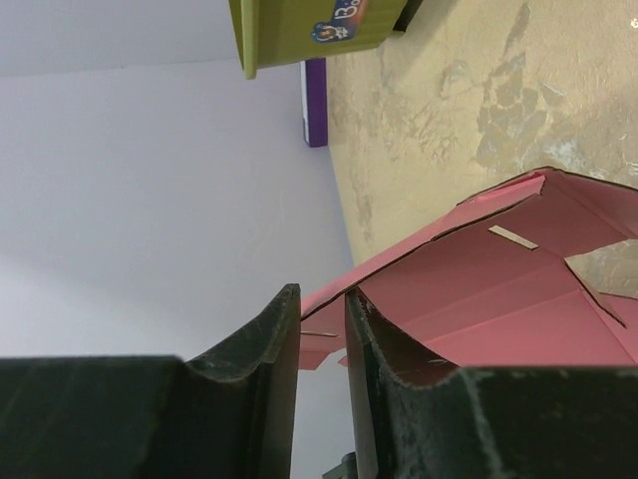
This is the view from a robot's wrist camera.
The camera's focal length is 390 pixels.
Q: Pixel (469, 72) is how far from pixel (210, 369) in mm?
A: Looks like 319 millimetres.
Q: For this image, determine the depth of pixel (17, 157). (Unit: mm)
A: Depth: 734 millimetres.
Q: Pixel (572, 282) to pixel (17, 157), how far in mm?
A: roughly 912 millimetres
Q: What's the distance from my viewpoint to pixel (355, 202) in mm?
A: 695 millimetres or so.
